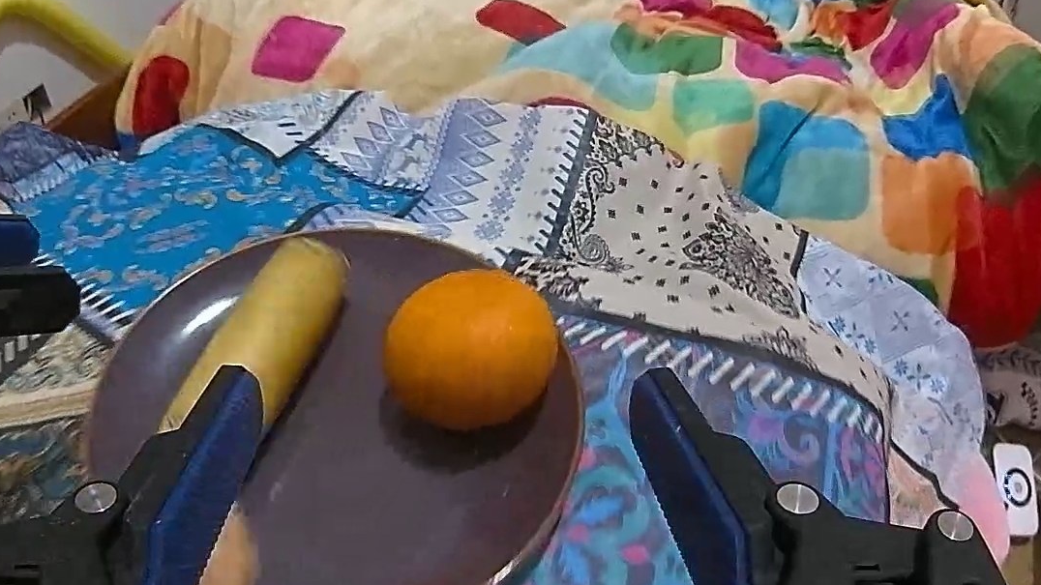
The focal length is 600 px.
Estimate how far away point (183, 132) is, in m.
0.49
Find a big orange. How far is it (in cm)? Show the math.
Pixel: (472, 340)
Opposite edges: (385, 371), (555, 328)
Span in the image = √((555 − 385)² + (371 − 328)²) = 175 px
Physical span ≈ 6.2 cm
Depth = focal length × physical span / span in the image = 600 × 6.2 / 175 = 21.3 cm
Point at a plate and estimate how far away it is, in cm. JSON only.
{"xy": [387, 519], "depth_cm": 19.1}
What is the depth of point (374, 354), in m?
0.25
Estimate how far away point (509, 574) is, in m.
0.16
